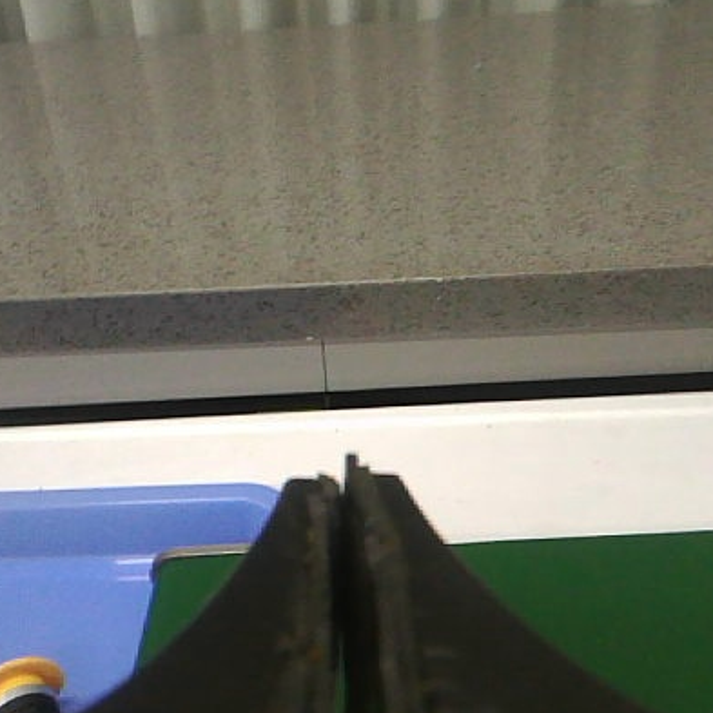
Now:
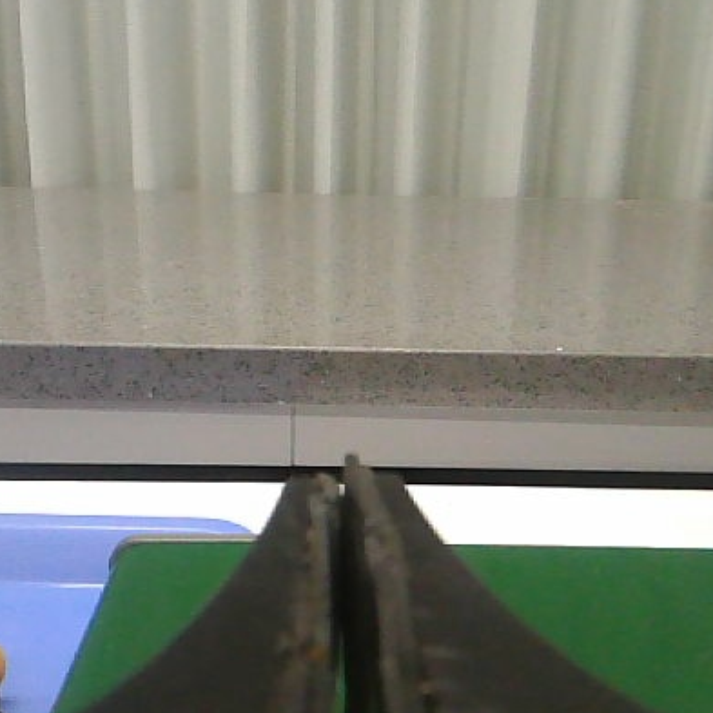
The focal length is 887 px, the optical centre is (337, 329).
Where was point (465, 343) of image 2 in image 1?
[500, 264]
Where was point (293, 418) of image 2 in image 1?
[323, 348]
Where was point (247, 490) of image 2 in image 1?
[283, 423]
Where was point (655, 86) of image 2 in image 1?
out of view
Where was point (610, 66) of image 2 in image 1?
out of view
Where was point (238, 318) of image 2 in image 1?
[257, 242]
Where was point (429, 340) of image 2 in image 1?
[461, 262]
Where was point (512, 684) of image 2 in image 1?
on the gripper
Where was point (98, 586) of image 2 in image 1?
[145, 556]
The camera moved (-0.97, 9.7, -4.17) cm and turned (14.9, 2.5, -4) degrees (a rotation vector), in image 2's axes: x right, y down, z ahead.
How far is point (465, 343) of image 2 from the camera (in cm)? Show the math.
Match in image 1: (500, 264)
Lens distortion: small
Corrected for the turn = (500, 264) rotated by (-14.9, -2.5, 4) degrees = (458, 507)
Shift in y = 507 - 343 = 164 px
Pixels from centre = 507 - 329 = 178 px
Depth = (focal length * move down - pixels from centre * move ahead) / shift = (887 * 9.7 - 178 * (-4.17)) / 164 = (8603.9 - (-742.26)) / 164 = 9346.16 / 164 = 57.0 cm
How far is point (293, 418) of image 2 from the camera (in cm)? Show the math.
Match in image 1: (323, 348)
Lens distortion: small
Corrected for the turn = (323, 348) rotated by (-14.9, -2.5, 4) degrees = (273, 583)
Shift in y = 583 - 418 = 165 px
Pixels from centre = 583 - 329 = 254 px
Depth = (focal length * move down - pixels from centre * move ahead) / shift = (887 * 9.7 - 254 * (-4.17)) / 165 = (8603.9 - (-1059.18)) / 165 = 9663.08 / 165 = 58.6 cm
